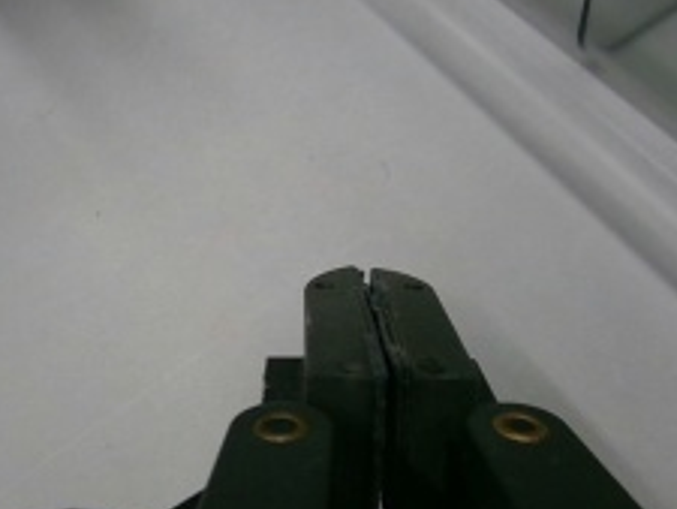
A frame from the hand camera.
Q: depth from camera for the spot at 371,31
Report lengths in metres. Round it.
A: Roughly 0.18 m from the viewpoint.
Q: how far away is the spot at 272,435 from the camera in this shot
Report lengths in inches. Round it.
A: 3 in.
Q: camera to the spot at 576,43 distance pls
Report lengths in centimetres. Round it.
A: Estimated at 16 cm.
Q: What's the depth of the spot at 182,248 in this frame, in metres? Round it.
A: The spot at 182,248 sits about 0.16 m away.
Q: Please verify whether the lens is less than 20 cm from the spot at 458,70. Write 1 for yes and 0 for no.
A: 1
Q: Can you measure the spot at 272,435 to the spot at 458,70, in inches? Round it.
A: Around 5 in.
